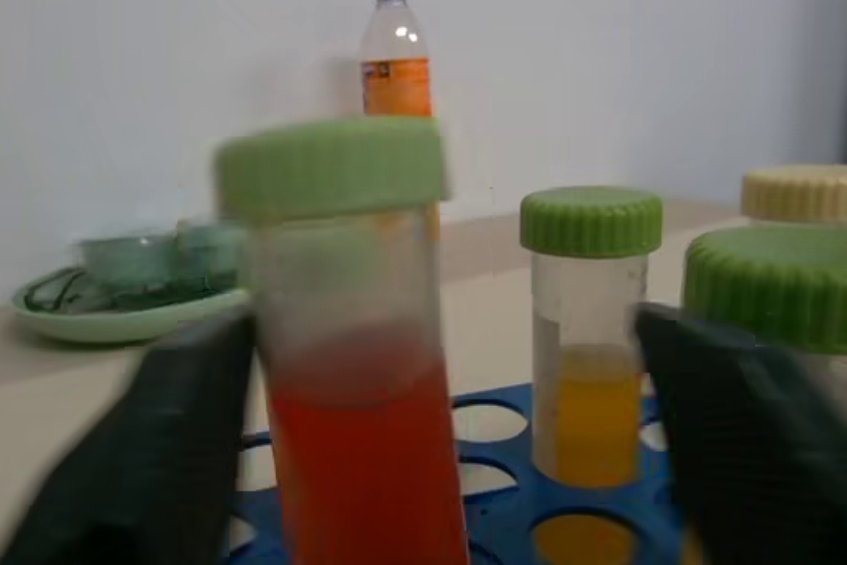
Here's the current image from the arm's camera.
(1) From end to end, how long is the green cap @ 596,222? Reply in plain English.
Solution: From one end to the other, the green cap @ 596,222 is roughly 1.3 inches.
